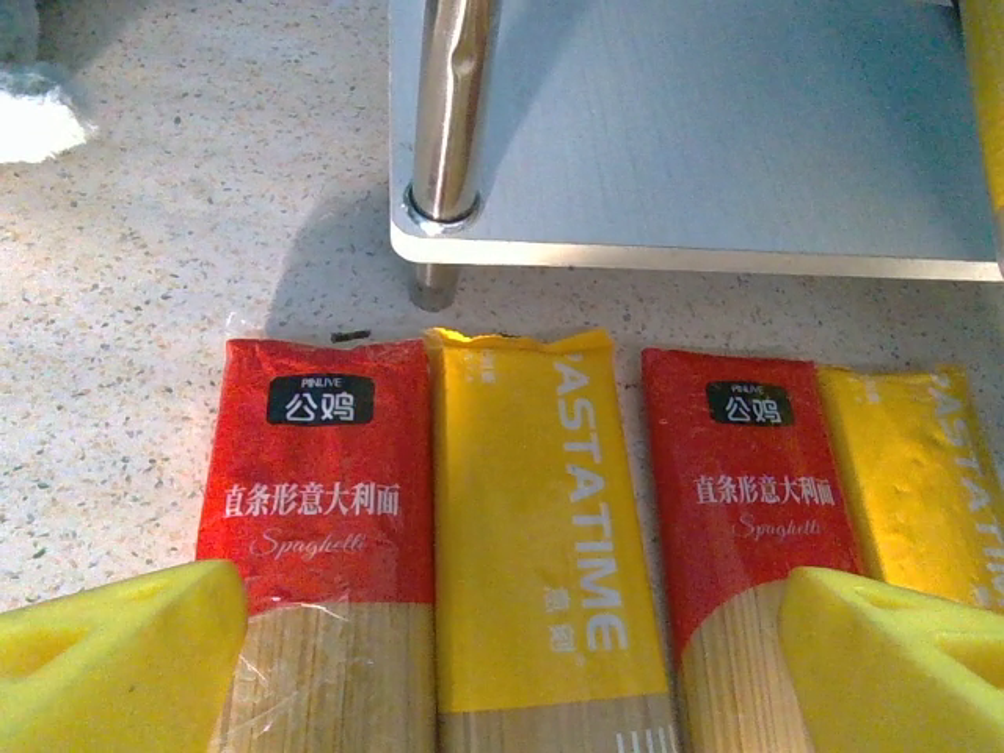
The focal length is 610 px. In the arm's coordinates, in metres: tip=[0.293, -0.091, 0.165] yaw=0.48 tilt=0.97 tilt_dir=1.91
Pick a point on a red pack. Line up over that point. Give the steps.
Red pack: at (319, 490)
Going straight down, the gripper lands at: (432, 654)
Gap right in the picture ≈ -0.045 m
Gap up in the picture ≈ 0.052 m
Picture right, in the arm's axes = (cos(yaw), sin(yaw)) = (cos(0.48), sin(0.48)) = (0.887, 0.462)
Picture up, in the arm's axes = (-sin(yaw), cos(yaw)) = (-0.462, 0.887)
Move = gap right × picture right + gap up × picture up = -0.045 × (0.887, 0.462) + 0.052 × (-0.462, 0.887) = (-0.064, 0.025) m
Target = tip + move = (0.293, -0.091) + (-0.064, 0.025) = (0.229, -0.066) m
Length of the move = √((-0.064)² + 0.025²) = 0.069 m
Already lined up (within 0.02 m)? 0.069 ≥ 0.02, so no
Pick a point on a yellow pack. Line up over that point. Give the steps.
Yellow pack: at (921, 490)
Going straight down, the gripper lands at: (432, 654)
Gap right in the picture ≈ 0.209 m
Gap up in the picture ≈ 0.069 m
Picture right, in the arm's axes = (cos(yaw), sin(yaw)) = (cos(0.48), sin(0.48)) = (0.887, 0.462)
Picture up, in the arm's axes = (-sin(yaw), cos(yaw)) = (-0.462, 0.887)
Move = gap right × picture right + gap up × picture up = 0.209 × (0.887, 0.462) + 0.069 × (-0.462, 0.887) = (0.154, 0.158) m
Target = tip + move = (0.293, -0.091) + (0.154, 0.158) = (0.447, 0.067) m
Length of the move = √(0.154² + 0.158²) = 0.221 m
Already lined up (within 0.02 m)? 0.221 ≥ 0.02, so no
